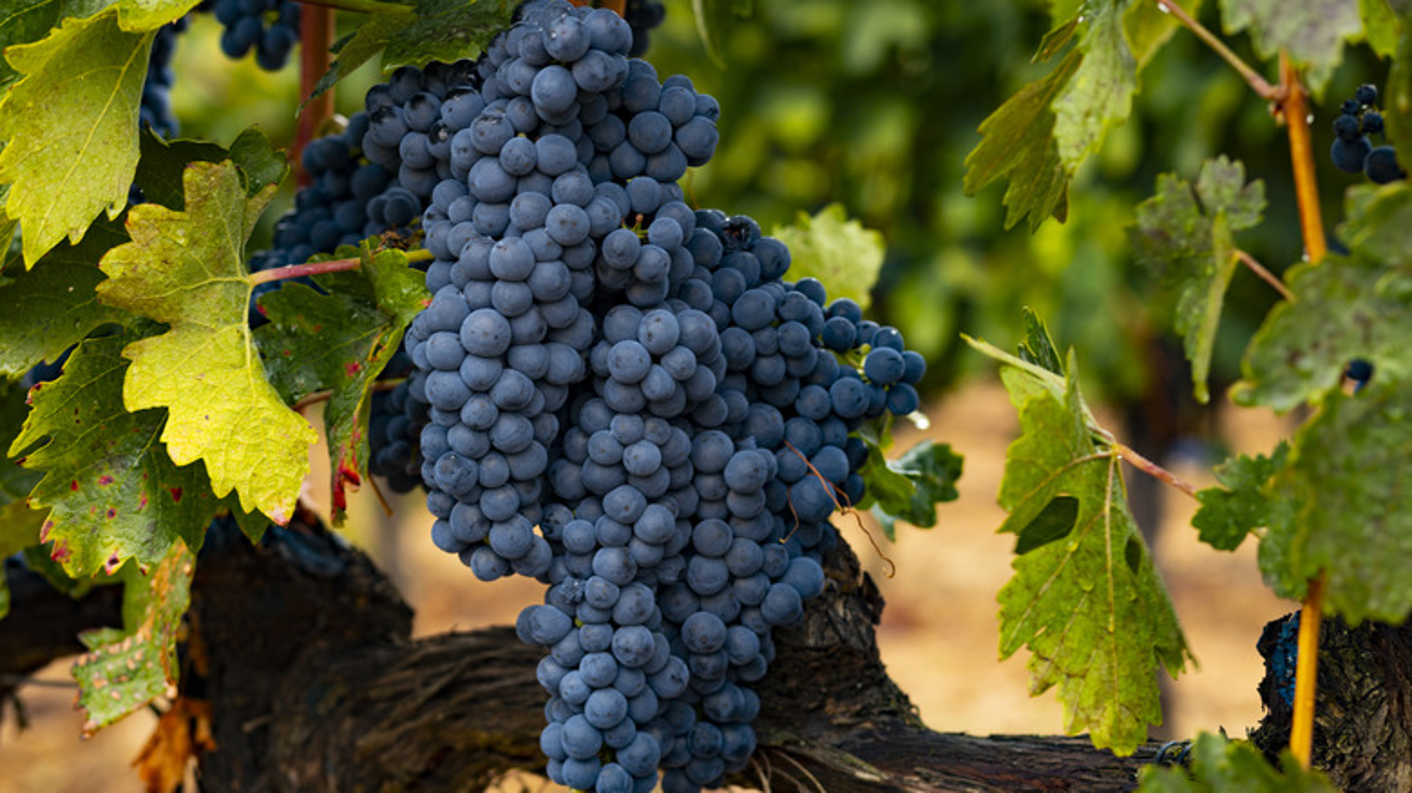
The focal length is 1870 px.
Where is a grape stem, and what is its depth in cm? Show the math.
Position in the image: (1313, 248)
Endpoints: (1286, 53), (1307, 764)
Apparent span = sqrt((1307 - 1286)^2 + (764 - 53)^2) = 711 px
Actual span: about 18.1 cm
Depth = focal length * actual span / apparent span = 1870 * 18.1 / 711 = 47.6 cm
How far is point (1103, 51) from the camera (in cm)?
49.6
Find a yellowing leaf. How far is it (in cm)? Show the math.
Position in the image: (207, 341)
Endpoints: (189, 167), (254, 511)
Apparent span = sqrt((254 - 189)^2 + (511 - 167)^2) = 350 px
Actual span: about 10.2 cm
Depth = focal length * actual span / apparent span = 1870 * 10.2 / 350 = 54.5 cm
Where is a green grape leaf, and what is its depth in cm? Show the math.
Position in the image: (1079, 569)
Endpoints: (1032, 366), (1123, 750)
Apparent span = sqrt((1123 - 1032)^2 + (750 - 366)^2) = 395 px
Actual span: about 11.4 cm
Depth = focal length * actual span / apparent span = 1870 * 11.4 / 395 = 54.0 cm
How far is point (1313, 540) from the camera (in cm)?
44.2
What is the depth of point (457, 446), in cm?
53.2
